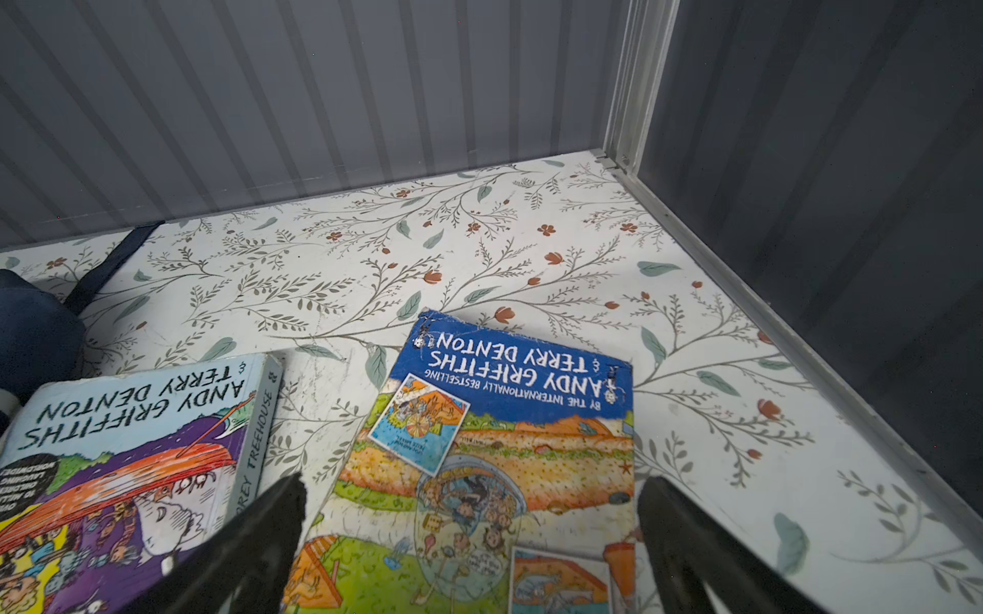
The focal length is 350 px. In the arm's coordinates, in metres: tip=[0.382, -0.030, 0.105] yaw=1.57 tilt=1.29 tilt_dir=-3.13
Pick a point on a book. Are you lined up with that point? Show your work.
Book: pixel (414, 538)
Where the gripper would land if it went straight down: (483, 561)
Error right in the picture ≈ -0.028 m
Error up in the picture ≈ 0.007 m
Picture right, in the arm's axes = (cos(yaw), sin(yaw)) = (cos(1.57), sin(1.57)) = (0.001, 1.000)
Picture up, in the arm's axes = (-sin(yaw), cos(yaw)) = (-1.000, 0.001)
Move = error right × picture right + error up × picture up = -0.028 × (0.001, 1.000) + 0.007 × (-1.000, 0.001) = (-0.007, -0.028) m
Goal = tip + move = (0.382, -0.030) + (-0.007, -0.028) = (0.375, -0.058) m
Length of the move = √((-0.007)² + (-0.028)²) = 0.029 m
Lined up (within 0.02 m)? 0.029 ≥ 0.02, so no
